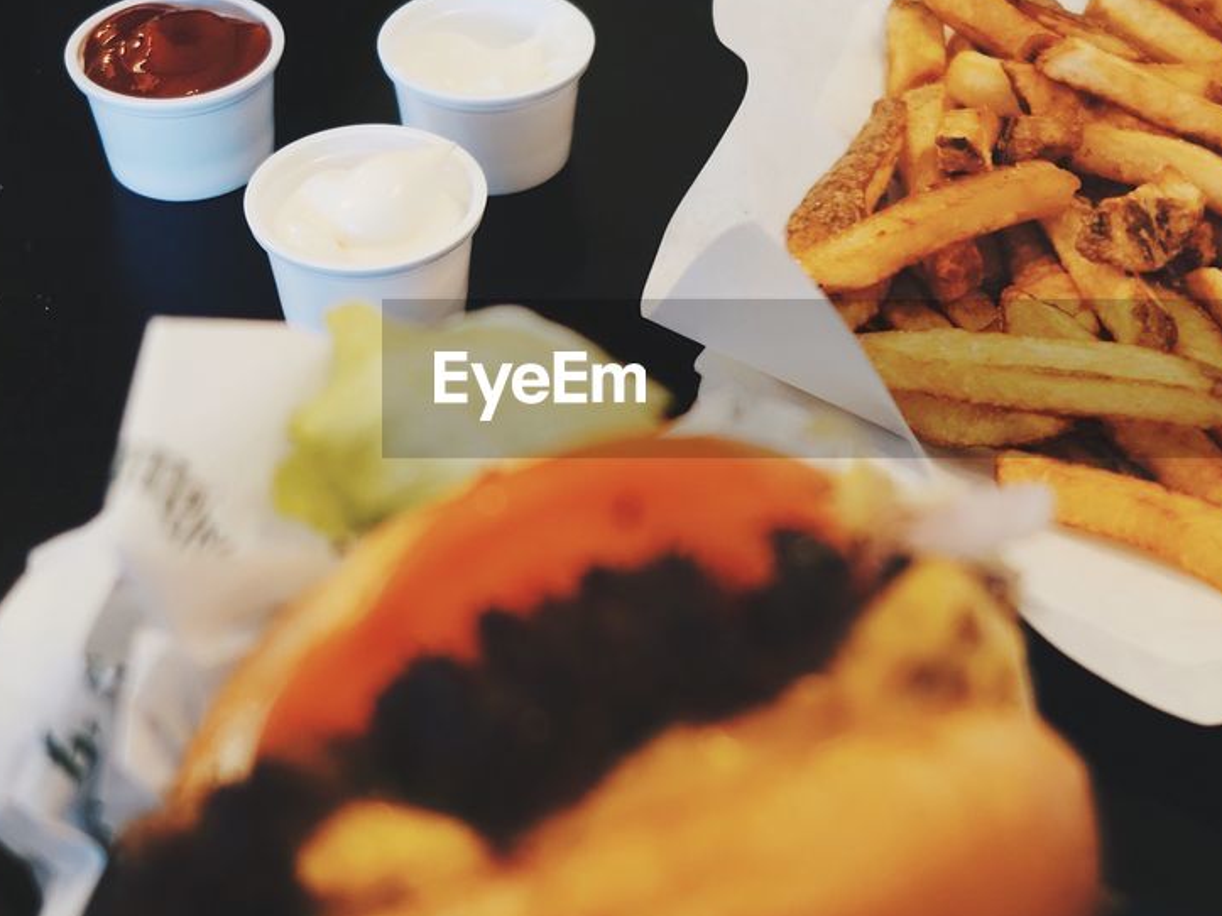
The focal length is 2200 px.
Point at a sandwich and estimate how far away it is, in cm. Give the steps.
Pixel: (621, 810)
Edges: (119, 861), (1079, 766)
Size in pixels = sqrt((1079 - 119)**2 + (861 - 766)**2) = 965 px
True size ~ 11.4 cm
Distance from the camera = focal length * true size / size in pixels = 2200 * 11.4 / 965 = 26.0 cm
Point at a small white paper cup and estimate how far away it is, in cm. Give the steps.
Pixel: (352, 279)
Edges: (242, 205), (472, 250)
Size in pixels = sqrt((472 - 242)**2 + (250 - 205)**2) = 234 px
True size ~ 4.6 cm
Distance from the camera = focal length * true size / size in pixels = 2200 * 4.6 / 234 = 43.2 cm
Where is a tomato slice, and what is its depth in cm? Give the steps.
Pixel: (550, 556)
Edges: (264, 729), (805, 465)
Size in pixels = sqrt((805 - 264)**2 + (729 - 465)**2) = 602 px
True size ~ 7.4 cm
Distance from the camera = focal length * true size / size in pixels = 2200 * 7.4 / 602 = 27.0 cm
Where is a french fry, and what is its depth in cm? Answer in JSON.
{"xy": [1070, 376], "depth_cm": 40.5}
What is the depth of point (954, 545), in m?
0.280
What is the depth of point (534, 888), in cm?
25.1
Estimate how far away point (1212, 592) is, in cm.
39.2
